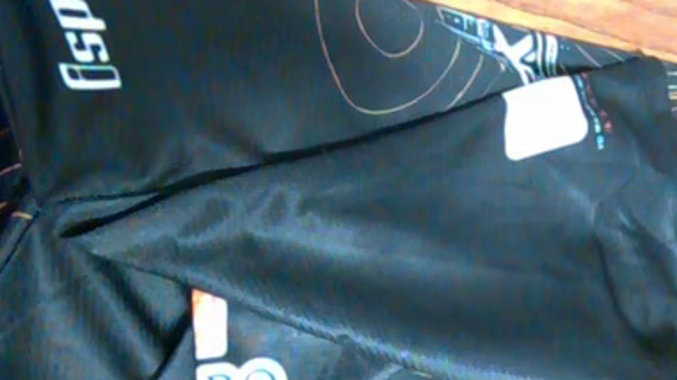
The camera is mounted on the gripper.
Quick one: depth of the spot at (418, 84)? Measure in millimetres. Approx. 200 mm.
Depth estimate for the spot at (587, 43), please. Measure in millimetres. Approx. 241 mm.
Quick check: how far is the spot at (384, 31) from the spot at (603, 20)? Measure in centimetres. Approx. 11.9 cm.
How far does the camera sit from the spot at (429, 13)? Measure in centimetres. Approx. 20.4 cm.
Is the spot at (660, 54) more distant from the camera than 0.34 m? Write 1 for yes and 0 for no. 0
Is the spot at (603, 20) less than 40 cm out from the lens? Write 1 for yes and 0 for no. 1
